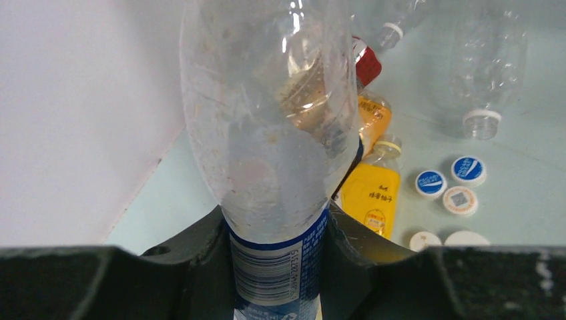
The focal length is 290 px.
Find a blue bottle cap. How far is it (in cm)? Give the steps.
Location: (431, 180)
Endpoints: (430, 170), (430, 198)
Size in the image = 198 − 170 = 28 px
Actual size ≈ 3.0 cm
Distance = focal length × actual size / size in the image = 290 × 3.0 / 28 = 31.1 cm
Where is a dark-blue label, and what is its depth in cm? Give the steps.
Location: (275, 267)
Endpoints: (234, 269), (319, 263)
Size in the image = √((319 − 234)² + (269 − 263)²) = 85 px
Actual size ≈ 2.9 cm
Distance = focal length × actual size / size in the image = 290 × 2.9 / 85 = 9.9 cm
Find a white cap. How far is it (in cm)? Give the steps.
Location: (460, 198)
Endpoints: (460, 186), (460, 216)
Size in the image = 216 − 186 = 30 px
Actual size ≈ 3.0 cm
Distance = focal length × actual size / size in the image = 290 × 3.0 / 30 = 29.0 cm
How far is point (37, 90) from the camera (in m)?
0.482
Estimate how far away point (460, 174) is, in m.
0.285
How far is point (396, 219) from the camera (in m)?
0.316
